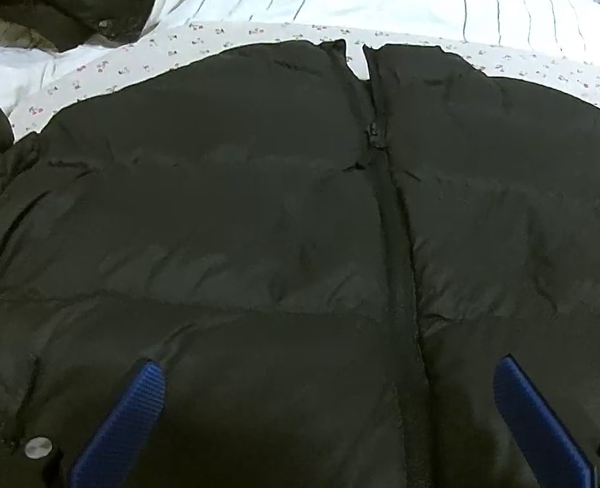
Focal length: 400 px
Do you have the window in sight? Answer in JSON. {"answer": false}
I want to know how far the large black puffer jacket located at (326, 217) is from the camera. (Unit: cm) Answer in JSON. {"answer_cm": 18.9}
